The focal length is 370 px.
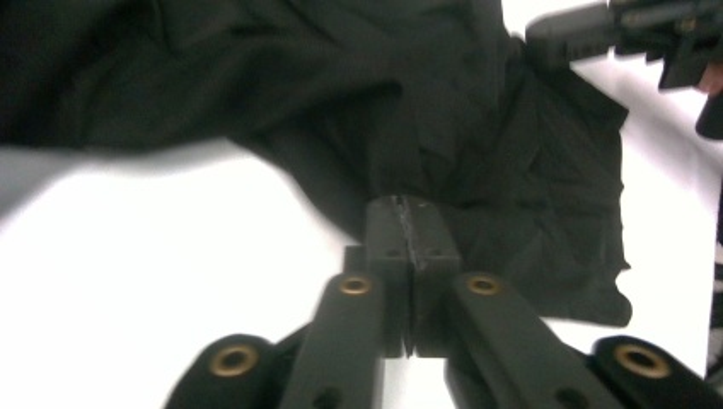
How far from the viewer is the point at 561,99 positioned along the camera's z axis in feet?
0.729

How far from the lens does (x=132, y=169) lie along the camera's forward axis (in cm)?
9.3

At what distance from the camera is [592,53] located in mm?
200

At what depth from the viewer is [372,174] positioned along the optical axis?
13.8 centimetres

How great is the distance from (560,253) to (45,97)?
0.191 meters

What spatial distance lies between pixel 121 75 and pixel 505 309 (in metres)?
0.123

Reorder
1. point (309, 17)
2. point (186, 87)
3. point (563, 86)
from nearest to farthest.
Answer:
point (186, 87), point (309, 17), point (563, 86)

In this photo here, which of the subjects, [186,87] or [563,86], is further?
[563,86]

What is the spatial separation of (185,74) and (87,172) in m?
0.043

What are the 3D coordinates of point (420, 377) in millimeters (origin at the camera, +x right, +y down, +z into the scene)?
(18, 53, 113)

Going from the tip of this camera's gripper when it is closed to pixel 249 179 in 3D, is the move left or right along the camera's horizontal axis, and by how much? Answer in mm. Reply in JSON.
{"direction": "left", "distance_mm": 42}

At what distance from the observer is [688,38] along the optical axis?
179 millimetres

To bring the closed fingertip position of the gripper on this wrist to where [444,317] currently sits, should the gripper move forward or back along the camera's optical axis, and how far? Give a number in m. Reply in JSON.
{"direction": "back", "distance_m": 0.037}

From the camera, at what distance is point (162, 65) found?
0.398ft

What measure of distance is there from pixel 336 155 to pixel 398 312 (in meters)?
0.075

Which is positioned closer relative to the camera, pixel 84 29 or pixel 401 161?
pixel 84 29

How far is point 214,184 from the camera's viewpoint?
112 mm

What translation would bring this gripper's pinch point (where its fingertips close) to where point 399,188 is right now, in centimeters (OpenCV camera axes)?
(0.5, -1.4, 2.9)

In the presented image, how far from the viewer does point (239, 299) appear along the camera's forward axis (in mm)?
109

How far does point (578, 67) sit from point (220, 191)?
261 mm

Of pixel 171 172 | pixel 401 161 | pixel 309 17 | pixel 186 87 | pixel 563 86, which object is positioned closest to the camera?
pixel 171 172

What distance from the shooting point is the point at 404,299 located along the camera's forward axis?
0.256 feet

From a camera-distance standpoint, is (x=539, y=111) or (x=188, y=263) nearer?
(x=188, y=263)

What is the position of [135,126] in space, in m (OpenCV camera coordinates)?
(-0.061, -0.021, 0.099)

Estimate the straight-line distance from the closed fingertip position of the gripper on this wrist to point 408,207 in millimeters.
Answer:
12

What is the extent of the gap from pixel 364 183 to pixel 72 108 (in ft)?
0.290

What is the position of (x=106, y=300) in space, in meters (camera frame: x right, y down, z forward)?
(-0.067, 0.025, 0.097)
